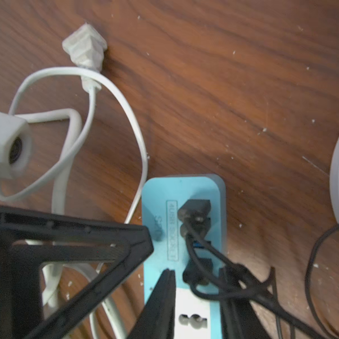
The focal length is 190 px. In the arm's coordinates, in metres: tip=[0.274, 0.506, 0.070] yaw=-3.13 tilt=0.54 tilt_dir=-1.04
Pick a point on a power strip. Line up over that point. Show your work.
Power strip: pixel (160, 202)
Spot straight below the gripper: (196, 280)
Offset right in the picture ≈ -0.023 m
Offset up in the picture ≈ 0.033 m
Picture right, in the arm's axes = (cos(yaw), sin(yaw)) = (cos(-3.13), sin(-3.13)) = (-1.000, -0.012)
Picture up, in the arm's axes = (-sin(yaw), cos(yaw)) = (0.012, -1.000)
Move = offset right × picture right + offset up × picture up = -0.023 × (-1.000, -0.012) + 0.033 × (0.012, -1.000) = (0.023, -0.033) m
Goal = tip + move = (0.274, 0.506) + (0.023, -0.033) = (0.297, 0.473) m
Distance to move = √(0.023² + (-0.033)²) = 0.040 m
Lined up before the move (within 0.02 m)? 0.040 ≥ 0.02, so no
